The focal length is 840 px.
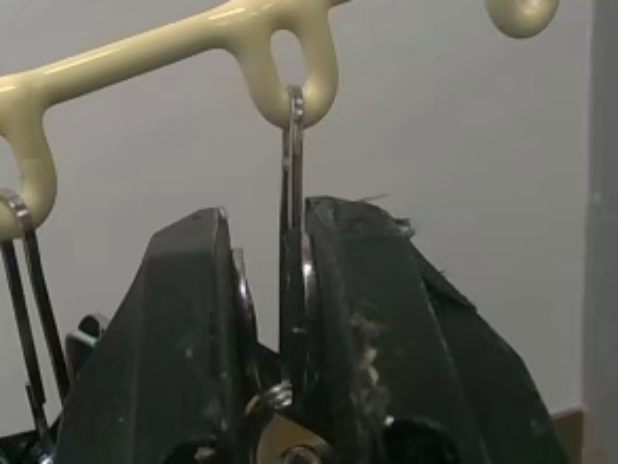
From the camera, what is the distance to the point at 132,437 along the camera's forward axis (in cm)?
6.6

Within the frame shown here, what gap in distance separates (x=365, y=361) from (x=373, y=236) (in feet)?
0.064

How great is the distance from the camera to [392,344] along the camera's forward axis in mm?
73

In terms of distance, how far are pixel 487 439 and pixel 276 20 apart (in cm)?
7.9

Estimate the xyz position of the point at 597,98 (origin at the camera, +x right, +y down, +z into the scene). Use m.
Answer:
(0.288, -0.135, 0.858)

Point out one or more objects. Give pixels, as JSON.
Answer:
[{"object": "clip", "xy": [291, 217]}]

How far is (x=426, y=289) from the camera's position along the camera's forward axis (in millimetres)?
80

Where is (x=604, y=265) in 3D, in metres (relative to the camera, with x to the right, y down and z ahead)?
(0.313, 0.034, 0.924)

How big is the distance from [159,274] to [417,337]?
28mm

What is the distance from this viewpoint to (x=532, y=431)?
0.069 meters

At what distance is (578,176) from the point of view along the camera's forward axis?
92.5cm

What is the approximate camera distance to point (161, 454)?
6.4 cm

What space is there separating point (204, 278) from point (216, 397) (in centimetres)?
1.8

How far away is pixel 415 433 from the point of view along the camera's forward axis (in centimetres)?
6.7

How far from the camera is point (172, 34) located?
0.118 metres
